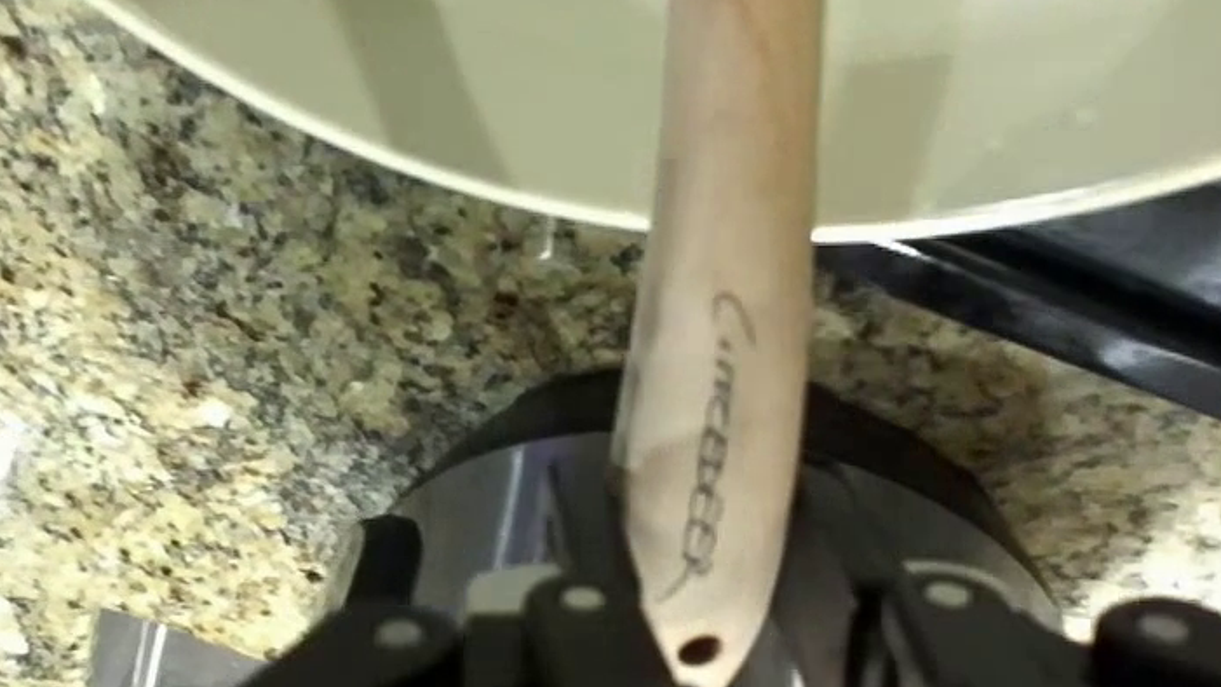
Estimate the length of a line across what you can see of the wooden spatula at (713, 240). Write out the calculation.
Actual size ≈ 2.0 cm
Opposite edges: (648, 234), (808, 250)
Size in the image = √((808 - 648)² + (250 - 234)²) = 161 px
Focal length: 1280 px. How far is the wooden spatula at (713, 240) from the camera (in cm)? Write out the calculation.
Depth = focal length × actual size / size in the image = 1280 × 2.0 / 161 = 15.9 cm
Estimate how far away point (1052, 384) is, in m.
0.374
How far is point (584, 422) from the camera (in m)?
0.378
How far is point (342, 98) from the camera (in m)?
0.217
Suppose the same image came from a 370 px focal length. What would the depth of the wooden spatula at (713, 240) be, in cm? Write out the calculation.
Depth = focal length × actual size / size in the image = 370 × 2.0 / 161 = 4.6 cm
